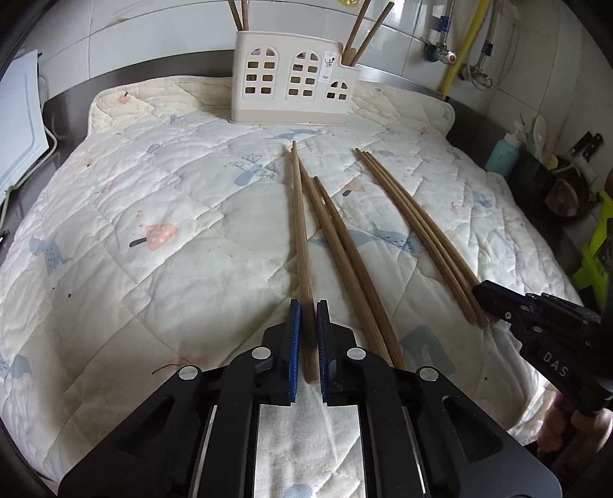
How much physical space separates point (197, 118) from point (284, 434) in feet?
1.296

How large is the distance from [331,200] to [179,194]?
0.132 m

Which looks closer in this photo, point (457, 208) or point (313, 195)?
point (313, 195)

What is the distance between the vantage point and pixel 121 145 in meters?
0.226

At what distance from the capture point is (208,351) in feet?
0.337

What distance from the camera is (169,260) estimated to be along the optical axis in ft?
0.432

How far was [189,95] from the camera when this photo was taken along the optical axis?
0.307 metres

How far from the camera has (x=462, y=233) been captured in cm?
20.8

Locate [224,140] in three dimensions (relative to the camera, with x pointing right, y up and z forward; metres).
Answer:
(-0.103, 0.130, 0.252)

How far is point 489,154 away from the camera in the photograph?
471 millimetres

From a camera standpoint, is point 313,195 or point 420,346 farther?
point 313,195

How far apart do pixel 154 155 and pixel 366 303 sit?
0.868 feet

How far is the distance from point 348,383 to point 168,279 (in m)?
0.115

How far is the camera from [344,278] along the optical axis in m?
0.146

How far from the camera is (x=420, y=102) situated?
403 mm

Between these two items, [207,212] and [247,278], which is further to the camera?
[207,212]

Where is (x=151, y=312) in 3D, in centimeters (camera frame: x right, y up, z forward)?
(-8.8, -3.6, 10.7)

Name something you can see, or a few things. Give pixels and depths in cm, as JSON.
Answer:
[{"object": "quilted cloth", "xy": [153, 238], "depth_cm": 14.0}, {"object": "white house-shaped utensil holder", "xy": [293, 94], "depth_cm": 28.8}]
